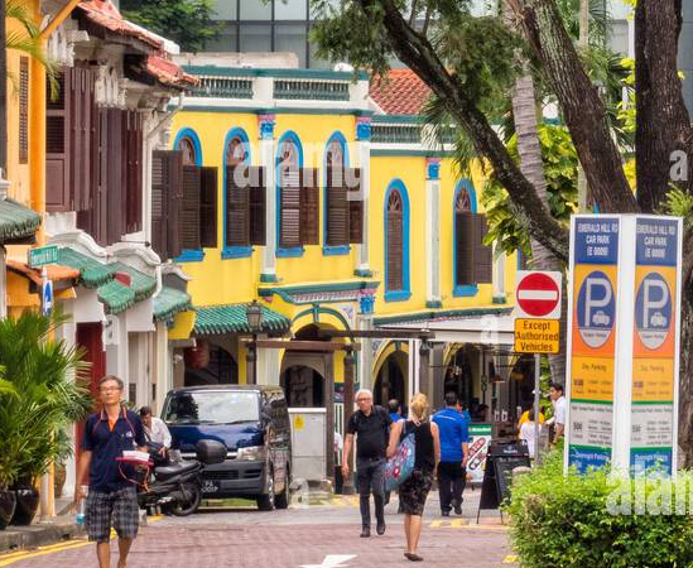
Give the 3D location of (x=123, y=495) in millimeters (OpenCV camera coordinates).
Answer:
(-1854, 1754, 21874)

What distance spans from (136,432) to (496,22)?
5.41m

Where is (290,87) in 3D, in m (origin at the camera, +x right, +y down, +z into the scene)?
(-1.32, -4.65, 62.31)

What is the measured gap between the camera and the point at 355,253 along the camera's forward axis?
216ft

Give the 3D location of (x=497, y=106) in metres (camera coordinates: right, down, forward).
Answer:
(1.48, -1.74, 25.83)

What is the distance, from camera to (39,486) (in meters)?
34.5

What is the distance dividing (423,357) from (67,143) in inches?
1204

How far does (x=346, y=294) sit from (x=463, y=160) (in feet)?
123

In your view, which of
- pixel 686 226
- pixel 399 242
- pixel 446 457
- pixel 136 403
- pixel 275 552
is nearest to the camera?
pixel 686 226

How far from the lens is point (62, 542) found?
31287 mm

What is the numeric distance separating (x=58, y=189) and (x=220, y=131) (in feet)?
67.3

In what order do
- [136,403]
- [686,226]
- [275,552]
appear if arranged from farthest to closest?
[136,403] > [275,552] > [686,226]

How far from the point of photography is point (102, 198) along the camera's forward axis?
1735 inches

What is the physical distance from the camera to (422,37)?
78.8 ft

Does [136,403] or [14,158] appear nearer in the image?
[14,158]

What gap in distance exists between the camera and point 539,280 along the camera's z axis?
101 feet

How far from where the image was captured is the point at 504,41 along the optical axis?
79.5 ft

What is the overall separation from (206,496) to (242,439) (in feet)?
3.45

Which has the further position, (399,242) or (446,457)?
(399,242)

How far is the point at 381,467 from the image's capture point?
29641 mm

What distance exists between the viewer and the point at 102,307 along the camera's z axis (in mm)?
42520

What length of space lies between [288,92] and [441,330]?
6885mm

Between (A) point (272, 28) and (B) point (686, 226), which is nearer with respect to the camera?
(B) point (686, 226)
